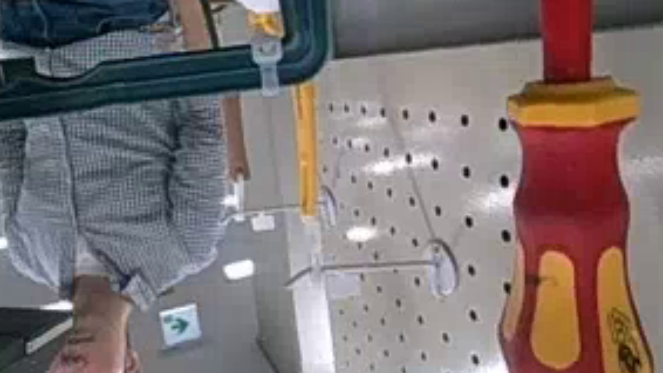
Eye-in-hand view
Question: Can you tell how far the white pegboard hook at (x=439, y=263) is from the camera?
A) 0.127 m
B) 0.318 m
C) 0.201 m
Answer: B

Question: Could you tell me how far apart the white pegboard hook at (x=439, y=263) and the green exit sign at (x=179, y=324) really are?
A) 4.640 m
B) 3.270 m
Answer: B

